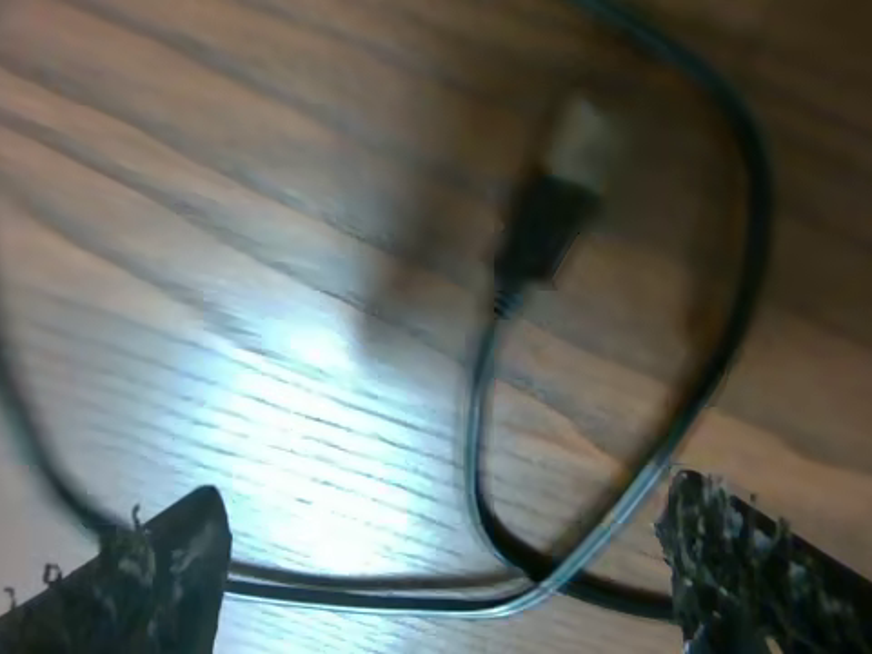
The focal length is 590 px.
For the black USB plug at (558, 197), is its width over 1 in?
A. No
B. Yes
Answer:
A
